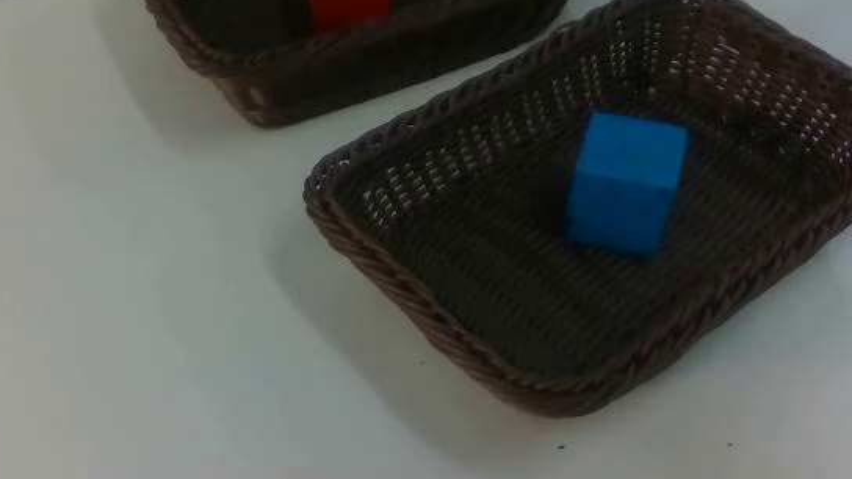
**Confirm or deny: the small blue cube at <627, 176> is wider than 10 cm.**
no

